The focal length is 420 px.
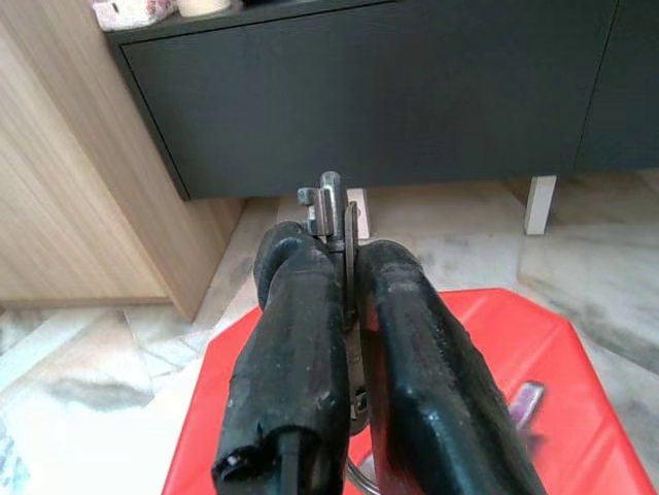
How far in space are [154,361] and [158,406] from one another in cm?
11.0

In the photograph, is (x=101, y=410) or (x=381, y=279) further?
(x=101, y=410)

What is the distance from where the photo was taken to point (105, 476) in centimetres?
71.4

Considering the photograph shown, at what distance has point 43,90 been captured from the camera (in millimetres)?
596

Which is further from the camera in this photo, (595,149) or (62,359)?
(62,359)

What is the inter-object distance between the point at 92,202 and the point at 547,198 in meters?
0.902

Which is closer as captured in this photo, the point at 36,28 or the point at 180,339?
the point at 36,28

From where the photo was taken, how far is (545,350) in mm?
271

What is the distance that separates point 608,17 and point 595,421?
1.996ft

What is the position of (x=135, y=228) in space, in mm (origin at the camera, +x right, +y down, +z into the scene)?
(-360, -25, 765)

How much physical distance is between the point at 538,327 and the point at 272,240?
10.03 inches

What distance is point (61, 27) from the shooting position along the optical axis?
2.064ft

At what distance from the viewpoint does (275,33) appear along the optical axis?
26.15 inches

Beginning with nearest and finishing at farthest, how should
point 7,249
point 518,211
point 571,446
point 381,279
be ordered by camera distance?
1. point 381,279
2. point 571,446
3. point 7,249
4. point 518,211

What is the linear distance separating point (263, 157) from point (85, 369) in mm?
598

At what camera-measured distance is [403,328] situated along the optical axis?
0.209 feet

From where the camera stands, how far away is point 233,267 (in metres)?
1.053

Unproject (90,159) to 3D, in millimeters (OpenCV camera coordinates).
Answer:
(-389, -134, 670)

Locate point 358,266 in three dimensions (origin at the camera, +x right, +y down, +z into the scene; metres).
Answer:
(0.006, 0.005, 0.092)

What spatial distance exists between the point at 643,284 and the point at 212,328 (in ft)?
2.924

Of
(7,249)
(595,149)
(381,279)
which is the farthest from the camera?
(7,249)

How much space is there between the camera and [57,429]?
79.8cm

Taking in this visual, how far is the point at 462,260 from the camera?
93.8 centimetres
